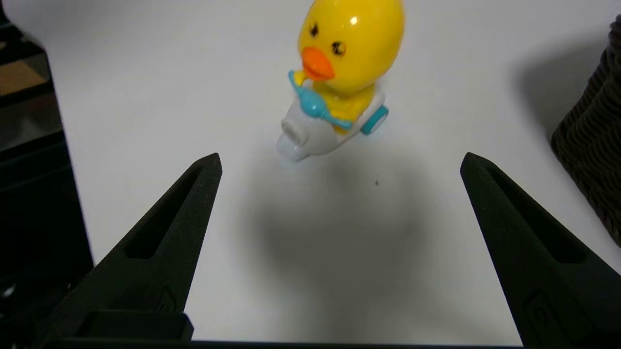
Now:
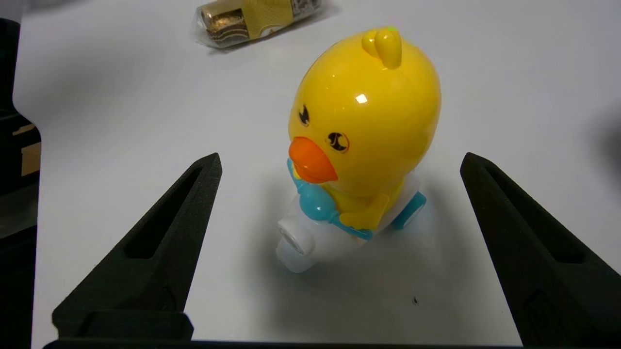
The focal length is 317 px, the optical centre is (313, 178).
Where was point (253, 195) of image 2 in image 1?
[252, 108]
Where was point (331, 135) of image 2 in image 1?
[334, 44]
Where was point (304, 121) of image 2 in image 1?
[314, 34]
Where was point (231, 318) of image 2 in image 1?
[242, 196]
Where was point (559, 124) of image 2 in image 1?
[493, 61]
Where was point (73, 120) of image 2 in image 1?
[76, 37]
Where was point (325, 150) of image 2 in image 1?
[327, 55]
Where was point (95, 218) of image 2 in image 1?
[118, 124]
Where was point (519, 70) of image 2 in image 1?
[470, 14]
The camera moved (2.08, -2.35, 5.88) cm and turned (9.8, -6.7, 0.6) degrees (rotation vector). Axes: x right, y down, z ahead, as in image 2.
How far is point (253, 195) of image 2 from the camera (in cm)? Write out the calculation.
Match in image 1: (252, 108)
Lens distortion: small
With the camera's turn undone = (252, 108) rotated by (-9.8, 6.7, -0.6) degrees = (290, 164)
Disparity in x = 290 - 253 = 37 px
Pixels from centre = 290 - 313 = -23 px
Depth = (focal length · move right - pixels from centre · move ahead) / disparity = (317 · 2.08 - (-23) · 5.88) / 37 = (659.36 - (-135.24)) / 37 = 794.6 / 37 = 21.5 cm
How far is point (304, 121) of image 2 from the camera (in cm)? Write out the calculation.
Match in image 1: (314, 34)
Lens distortion: small
With the camera's turn undone = (314, 34) rotated by (-9.8, 6.7, -0.6) degrees = (349, 94)
Disparity in x = 349 - 304 = 45 px
Pixels from centre = 349 - 313 = 36 px
Depth = (focal length · move right - pixels from centre · move ahead) / disparity = (317 · 2.08 - 36 · 5.88) / 45 = (659.36 - 211.68) / 45 = 447.68 / 45 = 9.9 cm
